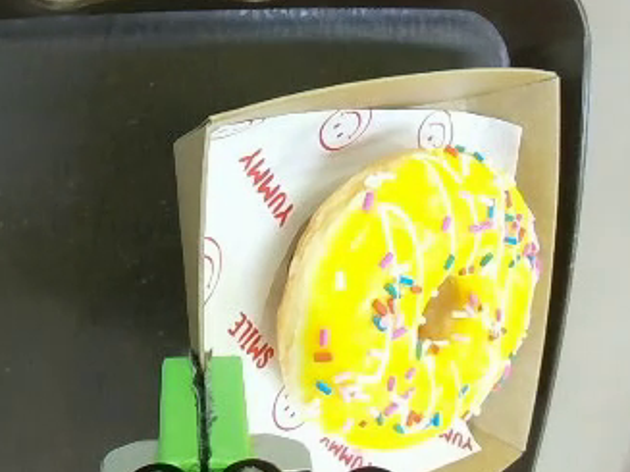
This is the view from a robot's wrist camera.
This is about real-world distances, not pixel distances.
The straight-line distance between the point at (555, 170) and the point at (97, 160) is 14.8 cm.
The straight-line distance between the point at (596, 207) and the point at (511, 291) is 10.0 cm.
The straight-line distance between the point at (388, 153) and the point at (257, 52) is 6.8 cm.
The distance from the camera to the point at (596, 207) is 27.9 cm.
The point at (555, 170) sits 21.1 cm from the camera.
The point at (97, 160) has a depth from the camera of 22.0 cm.
